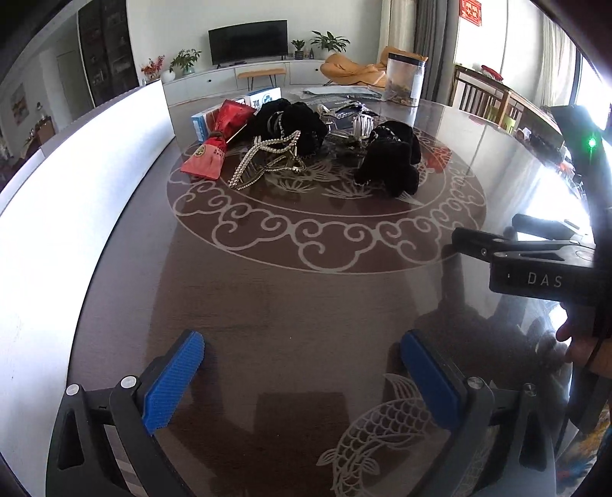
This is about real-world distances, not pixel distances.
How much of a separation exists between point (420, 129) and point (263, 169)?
27.1 cm

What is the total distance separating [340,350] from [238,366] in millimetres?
52

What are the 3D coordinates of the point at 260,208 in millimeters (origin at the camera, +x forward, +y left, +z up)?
(173, 30, 43)

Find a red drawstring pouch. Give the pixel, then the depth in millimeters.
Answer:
(207,156), 194 millimeters

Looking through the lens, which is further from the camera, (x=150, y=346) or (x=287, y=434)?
(x=150, y=346)

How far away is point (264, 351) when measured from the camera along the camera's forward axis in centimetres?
11.2

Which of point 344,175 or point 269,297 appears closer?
point 269,297

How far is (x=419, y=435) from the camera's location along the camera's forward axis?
0.082 metres

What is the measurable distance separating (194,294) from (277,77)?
2779 millimetres

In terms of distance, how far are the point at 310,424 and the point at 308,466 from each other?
2.2 centimetres

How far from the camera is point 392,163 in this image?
6.35 inches

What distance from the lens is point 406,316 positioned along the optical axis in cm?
12.1

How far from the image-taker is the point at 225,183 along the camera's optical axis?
7.66 inches

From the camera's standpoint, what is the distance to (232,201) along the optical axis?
0.587 feet

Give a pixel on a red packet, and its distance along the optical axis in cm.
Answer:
(234, 116), 21.2 cm

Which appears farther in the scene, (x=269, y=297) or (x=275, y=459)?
(x=269, y=297)

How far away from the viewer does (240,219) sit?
0.166 metres

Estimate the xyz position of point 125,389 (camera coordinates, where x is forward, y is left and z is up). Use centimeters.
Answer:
(5.8, 6.2, -4.4)

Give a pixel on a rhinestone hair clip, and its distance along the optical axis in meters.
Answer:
(264, 164), 0.202 meters

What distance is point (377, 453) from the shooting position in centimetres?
7.9

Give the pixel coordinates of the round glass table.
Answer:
(307, 305)

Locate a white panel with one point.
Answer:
[75,191]
